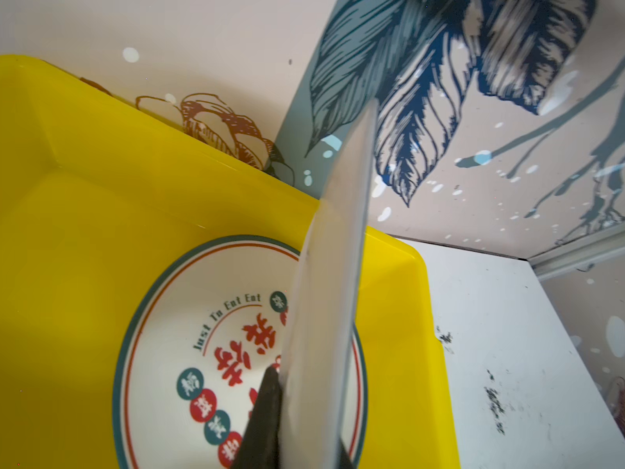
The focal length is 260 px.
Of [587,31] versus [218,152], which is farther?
[587,31]

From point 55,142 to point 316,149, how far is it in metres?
0.23

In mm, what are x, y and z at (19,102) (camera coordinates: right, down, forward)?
(-203, -86, 162)

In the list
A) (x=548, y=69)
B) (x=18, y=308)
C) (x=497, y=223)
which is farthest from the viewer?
(x=497, y=223)

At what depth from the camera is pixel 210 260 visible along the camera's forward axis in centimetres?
20.7

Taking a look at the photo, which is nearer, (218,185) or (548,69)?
(218,185)

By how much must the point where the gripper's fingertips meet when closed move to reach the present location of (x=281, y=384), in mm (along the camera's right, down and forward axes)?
(0, -4, -10)

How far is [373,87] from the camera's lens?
0.790 feet

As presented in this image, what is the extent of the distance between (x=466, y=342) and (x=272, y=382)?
1.296 feet

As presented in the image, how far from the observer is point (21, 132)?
175 millimetres

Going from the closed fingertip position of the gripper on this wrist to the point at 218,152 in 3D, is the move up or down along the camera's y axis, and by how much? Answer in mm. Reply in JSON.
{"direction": "up", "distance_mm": 111}

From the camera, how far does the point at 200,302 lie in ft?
0.63

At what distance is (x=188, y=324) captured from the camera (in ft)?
0.60

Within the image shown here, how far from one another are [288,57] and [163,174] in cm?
13.5

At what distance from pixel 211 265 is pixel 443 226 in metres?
0.40

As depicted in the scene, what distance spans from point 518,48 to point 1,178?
42.4 cm

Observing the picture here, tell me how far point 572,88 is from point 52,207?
0.50m

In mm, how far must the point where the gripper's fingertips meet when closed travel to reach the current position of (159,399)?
115

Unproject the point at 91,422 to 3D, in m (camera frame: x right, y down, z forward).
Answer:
(-0.150, 0.119, 0.167)

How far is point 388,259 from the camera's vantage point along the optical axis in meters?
0.27

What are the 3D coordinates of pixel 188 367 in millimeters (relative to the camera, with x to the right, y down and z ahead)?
(-86, 85, 175)

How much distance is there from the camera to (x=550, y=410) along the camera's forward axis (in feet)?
1.35

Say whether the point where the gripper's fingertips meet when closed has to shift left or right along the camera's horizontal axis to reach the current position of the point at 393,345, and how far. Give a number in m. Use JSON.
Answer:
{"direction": "right", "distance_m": 0.079}

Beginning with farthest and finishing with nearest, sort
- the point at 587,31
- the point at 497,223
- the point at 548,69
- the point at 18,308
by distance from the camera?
the point at 497,223 → the point at 548,69 → the point at 587,31 → the point at 18,308

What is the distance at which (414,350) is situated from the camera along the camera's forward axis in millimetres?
221

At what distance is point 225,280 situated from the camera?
211 mm

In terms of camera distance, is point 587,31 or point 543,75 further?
point 543,75
